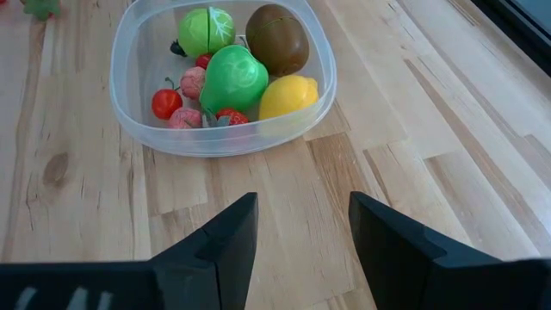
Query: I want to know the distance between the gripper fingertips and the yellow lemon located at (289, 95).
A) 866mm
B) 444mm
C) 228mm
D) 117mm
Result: D
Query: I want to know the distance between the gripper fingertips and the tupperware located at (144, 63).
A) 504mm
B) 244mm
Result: B
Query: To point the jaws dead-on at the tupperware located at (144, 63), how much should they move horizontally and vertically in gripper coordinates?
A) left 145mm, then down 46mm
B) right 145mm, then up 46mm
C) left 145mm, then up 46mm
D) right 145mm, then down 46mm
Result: C
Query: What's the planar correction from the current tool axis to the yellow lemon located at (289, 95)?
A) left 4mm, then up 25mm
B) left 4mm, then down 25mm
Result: A
